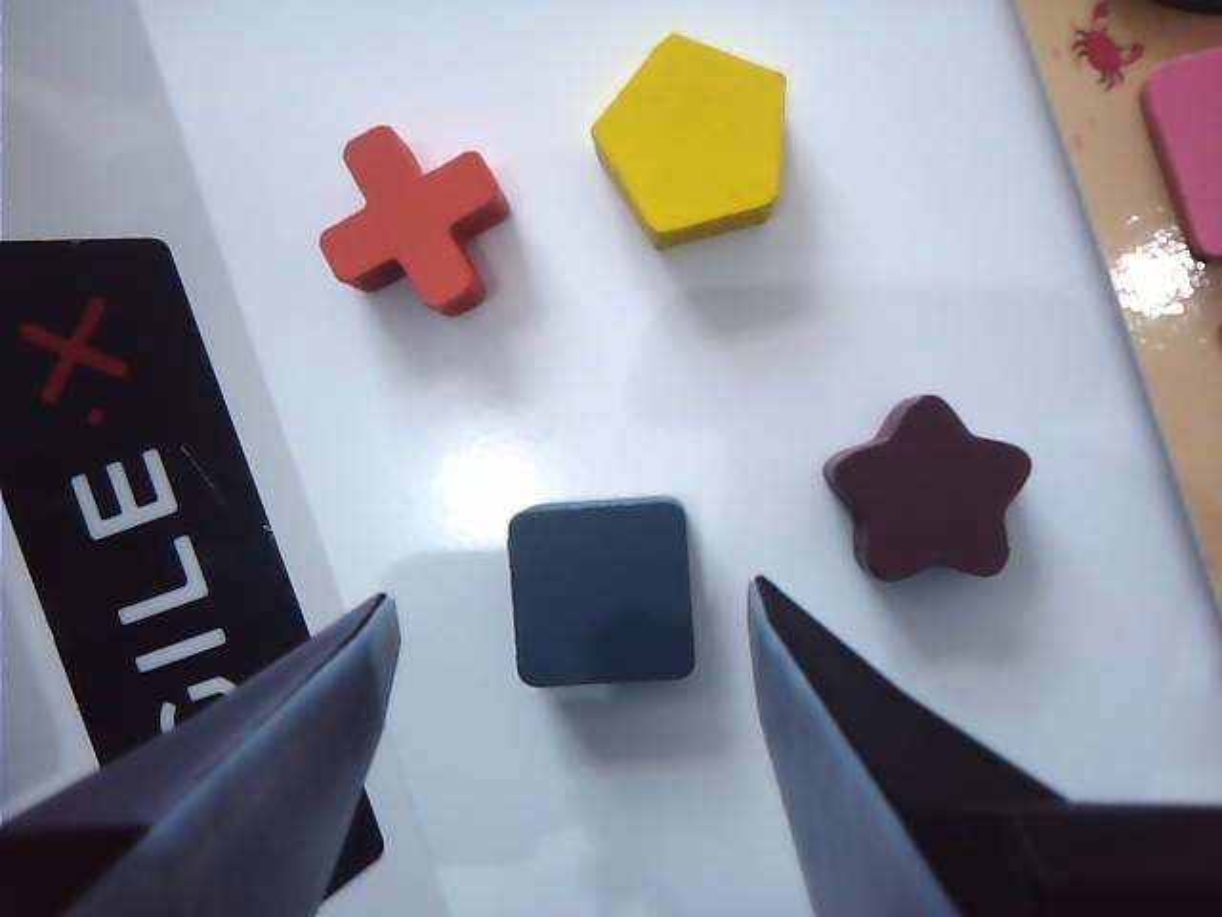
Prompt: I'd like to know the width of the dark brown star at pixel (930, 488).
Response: Approximately 1.3 inches.

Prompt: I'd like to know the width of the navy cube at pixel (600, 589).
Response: Approximately 1.3 inches.

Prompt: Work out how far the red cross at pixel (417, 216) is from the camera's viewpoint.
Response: Approximately 6.3 inches.

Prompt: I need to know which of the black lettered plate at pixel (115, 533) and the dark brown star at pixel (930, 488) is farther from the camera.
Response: The black lettered plate.

